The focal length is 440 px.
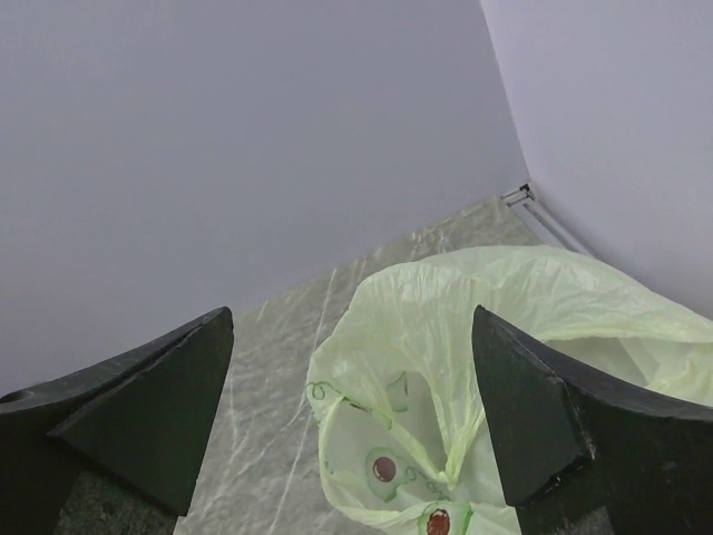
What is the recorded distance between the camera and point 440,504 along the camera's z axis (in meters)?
0.320

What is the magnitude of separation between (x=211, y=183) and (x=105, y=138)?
0.167m

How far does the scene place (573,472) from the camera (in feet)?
0.250

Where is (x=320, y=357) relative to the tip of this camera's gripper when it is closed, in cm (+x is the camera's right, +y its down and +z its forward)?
(-3.8, 6.9, 26.9)

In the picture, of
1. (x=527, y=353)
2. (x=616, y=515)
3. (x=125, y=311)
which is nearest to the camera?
(x=616, y=515)

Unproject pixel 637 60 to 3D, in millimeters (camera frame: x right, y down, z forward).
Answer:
(231, -174, 368)

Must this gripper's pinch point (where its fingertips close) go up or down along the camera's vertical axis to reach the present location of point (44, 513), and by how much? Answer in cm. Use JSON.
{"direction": "down", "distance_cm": 2.0}

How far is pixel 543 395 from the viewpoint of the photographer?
0.089 m

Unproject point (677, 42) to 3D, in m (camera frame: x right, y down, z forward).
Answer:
(0.229, -0.163, 0.317)

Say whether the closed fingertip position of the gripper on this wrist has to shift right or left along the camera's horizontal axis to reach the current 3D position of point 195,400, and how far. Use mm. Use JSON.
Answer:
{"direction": "left", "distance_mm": 41}

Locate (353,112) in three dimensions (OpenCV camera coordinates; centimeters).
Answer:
(-1.9, -24.3, 69.4)

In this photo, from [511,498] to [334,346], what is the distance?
12.71 inches

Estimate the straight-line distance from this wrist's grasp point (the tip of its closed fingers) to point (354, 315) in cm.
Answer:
28.2

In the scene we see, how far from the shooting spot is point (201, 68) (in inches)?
24.98

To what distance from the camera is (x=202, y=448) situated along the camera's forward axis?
12.4cm

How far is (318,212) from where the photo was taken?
77.8 centimetres

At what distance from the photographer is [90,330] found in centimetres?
85.0

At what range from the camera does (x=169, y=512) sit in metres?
0.103

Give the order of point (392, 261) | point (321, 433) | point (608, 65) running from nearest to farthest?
point (321, 433) < point (608, 65) < point (392, 261)

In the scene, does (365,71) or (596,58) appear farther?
(365,71)

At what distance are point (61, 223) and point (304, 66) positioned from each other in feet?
1.594

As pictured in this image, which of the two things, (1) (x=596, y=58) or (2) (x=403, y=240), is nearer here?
(1) (x=596, y=58)

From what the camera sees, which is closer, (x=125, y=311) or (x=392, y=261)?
(x=392, y=261)

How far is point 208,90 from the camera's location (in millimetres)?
652

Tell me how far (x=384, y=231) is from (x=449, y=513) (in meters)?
0.555

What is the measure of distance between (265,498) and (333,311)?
30.4 centimetres

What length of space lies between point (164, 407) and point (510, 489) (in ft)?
0.283
